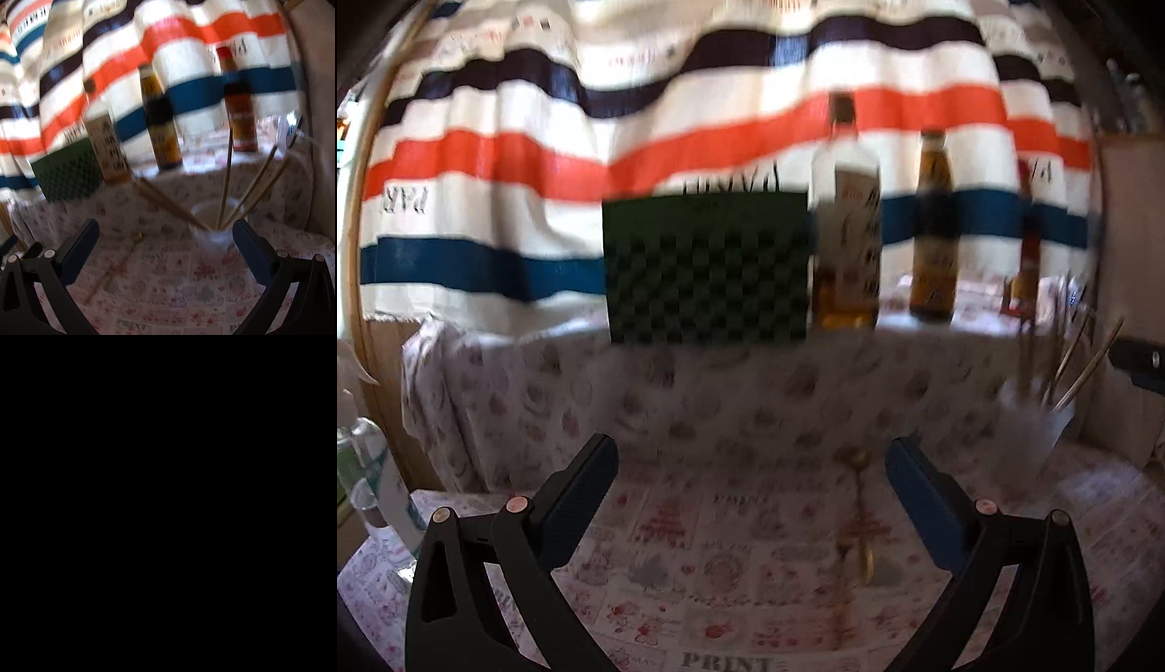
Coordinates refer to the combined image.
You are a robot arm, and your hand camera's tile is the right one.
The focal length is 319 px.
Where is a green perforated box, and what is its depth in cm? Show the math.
Pixel: (707, 266)
Edge pixels: (706, 191), (711, 344)
Size in pixels = √((711 - 706)² + (344 - 191)²) = 153 px
Physical size ≈ 12.6 cm
Depth = focal length · physical size / size in pixels = 319 · 12.6 / 153 = 26.3 cm
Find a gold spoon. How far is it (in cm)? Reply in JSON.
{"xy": [860, 508], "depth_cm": 25.0}
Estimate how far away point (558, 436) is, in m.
0.31
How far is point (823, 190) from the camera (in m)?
0.27
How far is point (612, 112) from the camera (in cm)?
28.8
